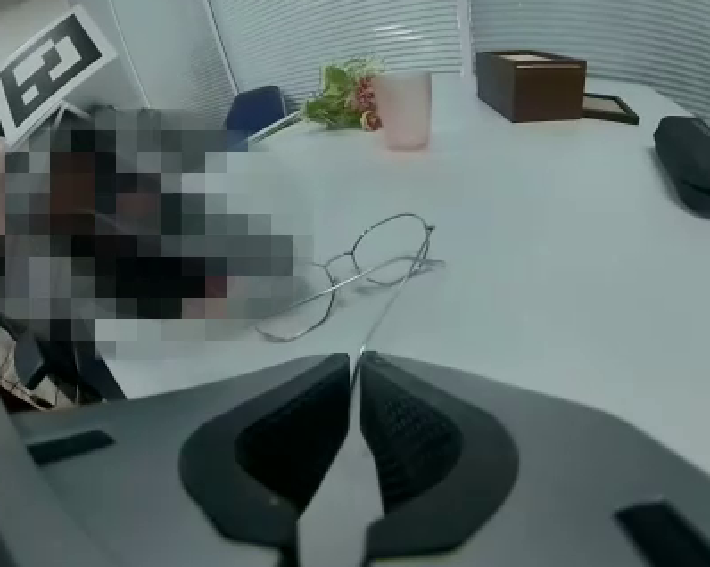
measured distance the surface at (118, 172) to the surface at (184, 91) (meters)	1.851
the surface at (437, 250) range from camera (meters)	0.197
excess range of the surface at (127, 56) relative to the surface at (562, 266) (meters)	1.018
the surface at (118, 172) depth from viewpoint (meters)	0.091
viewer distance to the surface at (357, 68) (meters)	0.381
